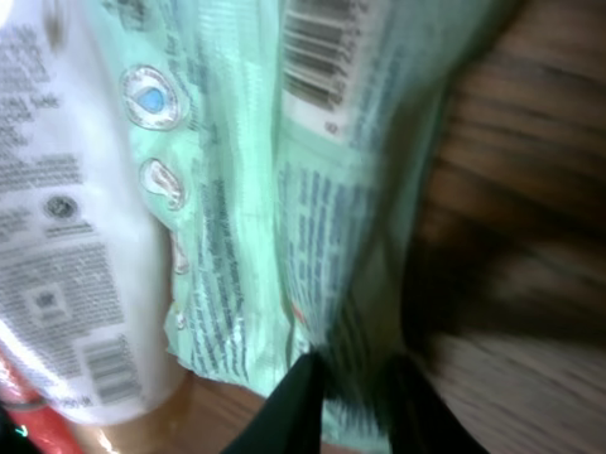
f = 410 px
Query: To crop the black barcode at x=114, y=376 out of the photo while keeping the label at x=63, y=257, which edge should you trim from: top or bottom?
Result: Bottom.
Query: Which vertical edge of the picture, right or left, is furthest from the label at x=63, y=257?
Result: Right.
